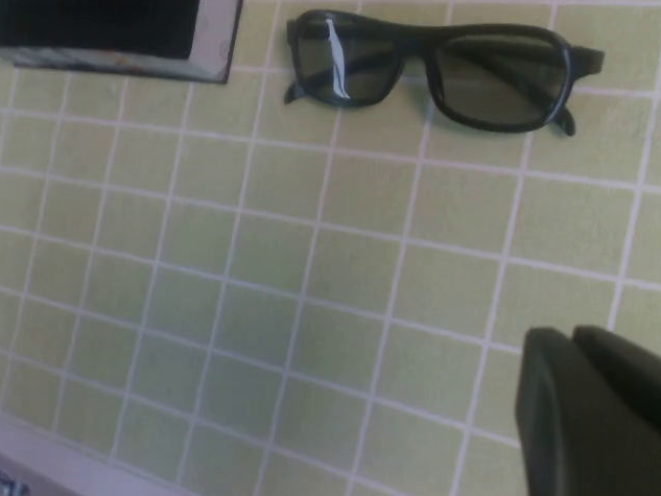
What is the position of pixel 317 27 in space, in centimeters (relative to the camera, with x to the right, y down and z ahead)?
(-0.7, -11.5, 33.5)

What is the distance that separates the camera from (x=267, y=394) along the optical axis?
33.7 centimetres

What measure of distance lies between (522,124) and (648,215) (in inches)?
2.66

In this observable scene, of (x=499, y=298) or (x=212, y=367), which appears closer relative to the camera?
(x=499, y=298)

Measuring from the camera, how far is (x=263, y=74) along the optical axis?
360 millimetres

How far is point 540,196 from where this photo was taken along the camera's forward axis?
29.4 centimetres

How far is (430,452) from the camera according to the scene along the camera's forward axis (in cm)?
30.0

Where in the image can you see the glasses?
[428, 42]

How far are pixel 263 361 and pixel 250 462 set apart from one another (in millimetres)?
53

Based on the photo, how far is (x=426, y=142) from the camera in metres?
0.318

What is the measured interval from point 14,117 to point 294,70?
215mm

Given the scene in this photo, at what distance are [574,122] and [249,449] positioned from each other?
9.08 inches

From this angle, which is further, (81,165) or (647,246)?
(81,165)

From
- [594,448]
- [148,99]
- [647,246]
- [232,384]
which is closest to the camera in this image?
[594,448]

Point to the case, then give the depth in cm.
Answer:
(103,23), 35.3 cm

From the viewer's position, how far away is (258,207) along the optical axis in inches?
13.82

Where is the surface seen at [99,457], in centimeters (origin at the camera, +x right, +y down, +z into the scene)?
(-13.7, 12.4, 37.5)

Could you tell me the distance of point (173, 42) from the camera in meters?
0.337

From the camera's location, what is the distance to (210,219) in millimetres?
362
